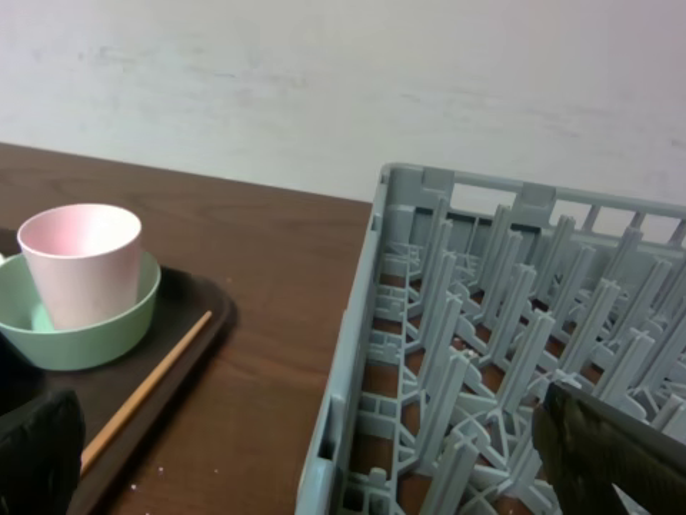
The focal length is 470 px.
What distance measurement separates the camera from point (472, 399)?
31.1cm

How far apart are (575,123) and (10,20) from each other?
0.731 m

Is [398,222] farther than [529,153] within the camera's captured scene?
No

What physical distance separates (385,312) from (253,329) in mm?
110

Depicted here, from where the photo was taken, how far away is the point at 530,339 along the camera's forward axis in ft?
0.934

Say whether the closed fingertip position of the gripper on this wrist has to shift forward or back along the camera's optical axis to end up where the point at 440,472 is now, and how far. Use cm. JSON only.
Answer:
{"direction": "forward", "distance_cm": 10.7}

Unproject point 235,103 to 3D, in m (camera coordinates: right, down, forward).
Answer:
(-0.141, -0.200, 0.592)

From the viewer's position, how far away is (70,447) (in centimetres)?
8.8

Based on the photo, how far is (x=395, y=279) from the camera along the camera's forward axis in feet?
1.443

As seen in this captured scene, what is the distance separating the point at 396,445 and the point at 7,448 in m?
0.237

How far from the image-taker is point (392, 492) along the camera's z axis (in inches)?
9.79

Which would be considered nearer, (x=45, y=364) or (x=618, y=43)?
(x=45, y=364)

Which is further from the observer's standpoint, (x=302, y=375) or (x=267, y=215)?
(x=267, y=215)

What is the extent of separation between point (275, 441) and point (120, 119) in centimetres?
53.3

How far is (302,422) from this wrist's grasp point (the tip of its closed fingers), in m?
0.216

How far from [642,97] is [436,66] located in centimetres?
22.3

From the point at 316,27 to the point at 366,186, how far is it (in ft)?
0.663

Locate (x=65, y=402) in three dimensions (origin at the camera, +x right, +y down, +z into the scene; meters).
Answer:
(-0.055, 0.028, 0.086)

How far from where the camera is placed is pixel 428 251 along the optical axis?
47.1 centimetres

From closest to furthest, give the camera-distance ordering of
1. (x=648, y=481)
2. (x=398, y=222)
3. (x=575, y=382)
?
(x=648, y=481) < (x=575, y=382) < (x=398, y=222)

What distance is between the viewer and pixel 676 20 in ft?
1.627

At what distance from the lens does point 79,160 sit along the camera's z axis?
0.632 m

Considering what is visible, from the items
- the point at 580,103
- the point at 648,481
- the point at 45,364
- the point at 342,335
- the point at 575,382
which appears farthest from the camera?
the point at 580,103

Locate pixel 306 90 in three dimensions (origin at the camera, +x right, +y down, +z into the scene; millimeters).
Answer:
(-46, -207, 573)

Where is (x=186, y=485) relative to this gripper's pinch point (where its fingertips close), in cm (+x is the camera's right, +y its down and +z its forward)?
(-7.7, 9.1, 15.3)

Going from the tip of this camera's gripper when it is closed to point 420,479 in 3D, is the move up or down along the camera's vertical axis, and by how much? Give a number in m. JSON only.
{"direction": "down", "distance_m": 0.092}

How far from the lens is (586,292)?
1.510 ft
